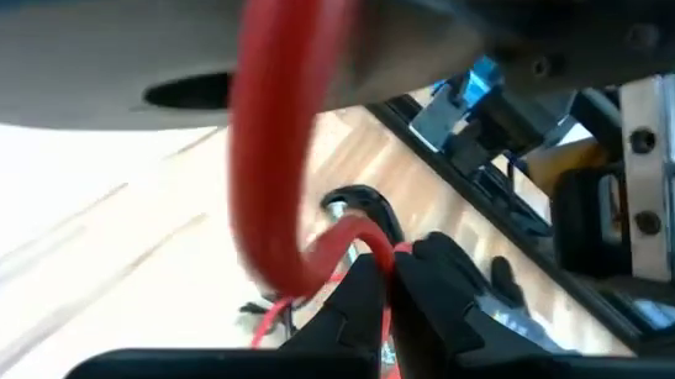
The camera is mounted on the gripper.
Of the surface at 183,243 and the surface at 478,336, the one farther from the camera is the surface at 183,243.
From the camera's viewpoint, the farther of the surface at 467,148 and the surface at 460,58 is the surface at 467,148.
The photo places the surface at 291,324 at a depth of thirty centimetres.
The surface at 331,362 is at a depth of three centimetres.
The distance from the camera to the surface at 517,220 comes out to fifty-two centimetres.
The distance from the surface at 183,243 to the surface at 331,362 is twenty-eight centimetres.
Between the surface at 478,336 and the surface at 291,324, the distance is twenty-six centimetres.
